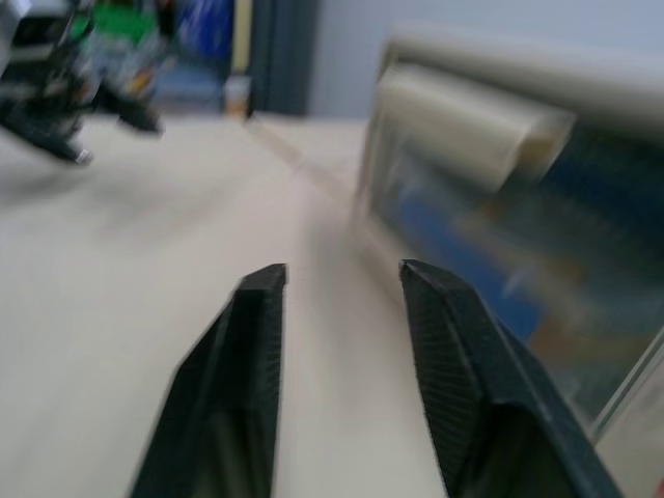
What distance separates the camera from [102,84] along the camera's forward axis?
0.366 m

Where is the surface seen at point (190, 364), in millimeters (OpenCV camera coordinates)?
(-22, 19, 66)

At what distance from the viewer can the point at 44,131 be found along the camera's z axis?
347 mm

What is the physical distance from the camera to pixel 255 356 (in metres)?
0.064

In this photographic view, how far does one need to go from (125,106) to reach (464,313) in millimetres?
398

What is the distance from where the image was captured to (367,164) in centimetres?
34.3

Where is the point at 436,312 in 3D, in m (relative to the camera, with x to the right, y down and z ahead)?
(0.019, 0.011, 0.072)

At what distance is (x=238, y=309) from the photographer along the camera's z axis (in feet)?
0.234

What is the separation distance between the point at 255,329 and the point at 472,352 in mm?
34

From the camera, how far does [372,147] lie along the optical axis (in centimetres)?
33.5

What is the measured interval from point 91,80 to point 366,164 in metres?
0.254

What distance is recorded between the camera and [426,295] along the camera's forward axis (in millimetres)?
76

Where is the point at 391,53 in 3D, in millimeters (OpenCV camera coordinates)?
(49, -146, 305)

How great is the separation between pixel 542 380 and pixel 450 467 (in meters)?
0.021

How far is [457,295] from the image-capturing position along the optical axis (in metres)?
0.070

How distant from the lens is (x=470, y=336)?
0.063 m
